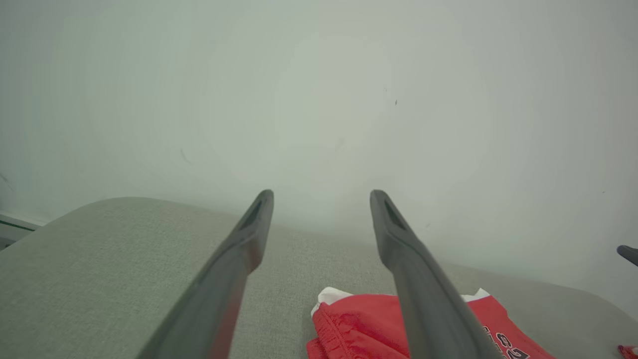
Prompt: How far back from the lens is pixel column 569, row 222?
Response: Approx. 53.8 cm.

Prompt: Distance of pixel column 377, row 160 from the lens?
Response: Approx. 49.7 cm.

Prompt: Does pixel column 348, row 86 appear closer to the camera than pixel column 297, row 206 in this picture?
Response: Yes.

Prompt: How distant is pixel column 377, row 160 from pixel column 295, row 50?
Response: Approx. 25.9 cm.

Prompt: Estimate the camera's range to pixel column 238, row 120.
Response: Approx. 47.6 cm.

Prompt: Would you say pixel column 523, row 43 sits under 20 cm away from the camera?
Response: No.

